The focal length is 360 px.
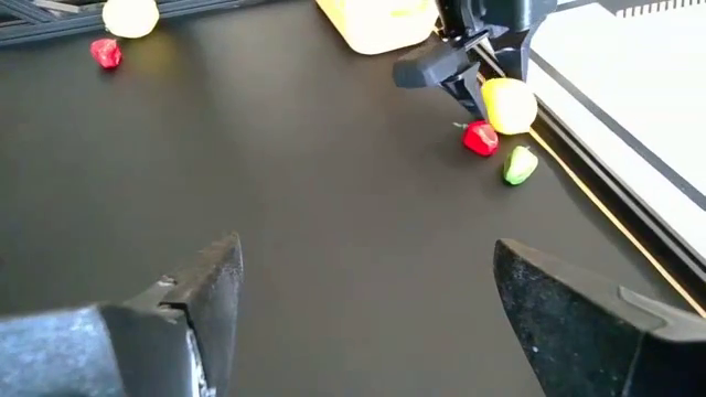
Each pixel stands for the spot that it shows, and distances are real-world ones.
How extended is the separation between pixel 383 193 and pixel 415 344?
5.50 inches

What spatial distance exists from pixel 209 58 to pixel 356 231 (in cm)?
30.9

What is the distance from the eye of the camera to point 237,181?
1.150 ft

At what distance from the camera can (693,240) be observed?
1.019 feet

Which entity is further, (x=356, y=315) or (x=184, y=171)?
(x=184, y=171)

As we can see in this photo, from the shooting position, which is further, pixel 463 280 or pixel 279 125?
pixel 279 125

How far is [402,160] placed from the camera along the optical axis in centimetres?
37.1

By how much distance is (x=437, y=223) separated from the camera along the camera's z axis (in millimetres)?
331

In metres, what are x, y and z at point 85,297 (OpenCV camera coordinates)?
(-0.212, 0.080, 0.283)

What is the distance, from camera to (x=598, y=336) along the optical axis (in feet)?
0.214

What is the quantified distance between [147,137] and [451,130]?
33.0 centimetres

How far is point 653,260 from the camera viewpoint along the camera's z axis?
31.6 cm

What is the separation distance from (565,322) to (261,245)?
27.0cm

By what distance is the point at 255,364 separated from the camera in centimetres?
25.9

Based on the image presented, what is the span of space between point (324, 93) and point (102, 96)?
0.259 meters

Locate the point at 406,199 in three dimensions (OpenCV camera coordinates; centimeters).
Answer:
(5.2, 0.2, 34.5)

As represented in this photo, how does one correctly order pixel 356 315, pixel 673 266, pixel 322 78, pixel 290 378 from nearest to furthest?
pixel 290 378 < pixel 356 315 < pixel 673 266 < pixel 322 78

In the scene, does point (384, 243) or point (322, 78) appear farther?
point (322, 78)

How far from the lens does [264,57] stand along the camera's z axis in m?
0.460

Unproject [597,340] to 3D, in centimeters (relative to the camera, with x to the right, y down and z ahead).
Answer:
(4.5, 2.6, 6.5)

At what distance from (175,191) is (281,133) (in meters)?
0.121

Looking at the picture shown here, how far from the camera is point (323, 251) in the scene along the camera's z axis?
1.020ft

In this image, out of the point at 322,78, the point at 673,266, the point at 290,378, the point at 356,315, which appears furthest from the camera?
the point at 322,78
